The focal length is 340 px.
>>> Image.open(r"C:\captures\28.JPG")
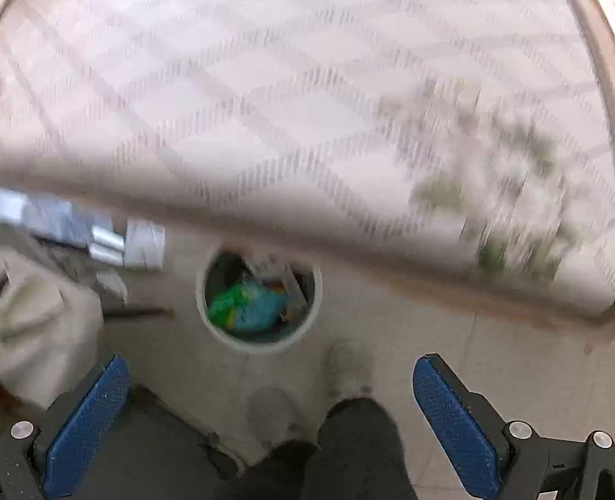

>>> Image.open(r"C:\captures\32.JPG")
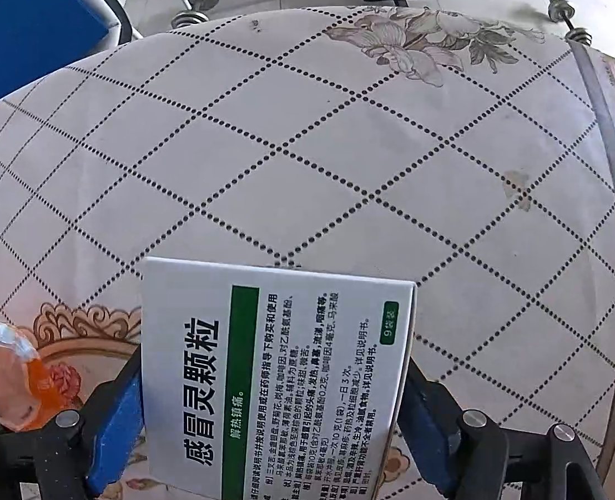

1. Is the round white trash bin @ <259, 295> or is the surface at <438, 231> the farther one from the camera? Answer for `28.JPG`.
The round white trash bin @ <259, 295>.
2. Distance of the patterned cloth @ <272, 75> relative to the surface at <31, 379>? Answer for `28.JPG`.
677 millimetres.
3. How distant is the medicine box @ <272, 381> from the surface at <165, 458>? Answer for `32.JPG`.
48 millimetres.
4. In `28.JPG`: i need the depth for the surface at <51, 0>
242 millimetres.
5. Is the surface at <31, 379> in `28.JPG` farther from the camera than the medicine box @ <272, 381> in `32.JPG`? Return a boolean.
True
